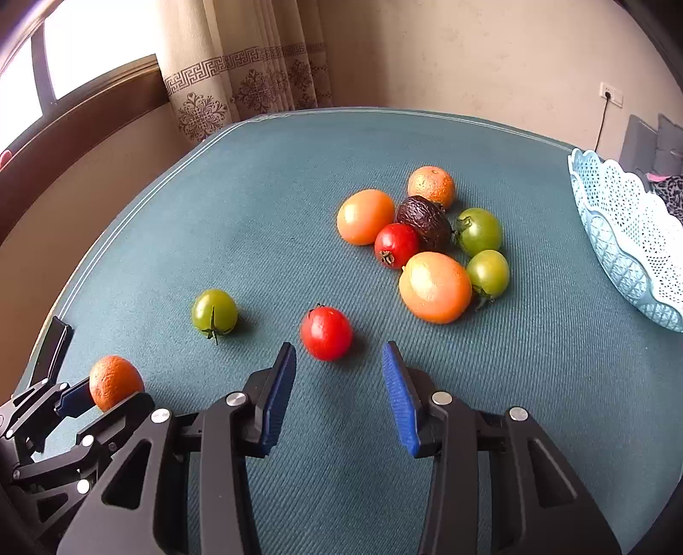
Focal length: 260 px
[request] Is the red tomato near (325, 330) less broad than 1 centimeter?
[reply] nope
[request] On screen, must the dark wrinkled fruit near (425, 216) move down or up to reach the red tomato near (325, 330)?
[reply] down
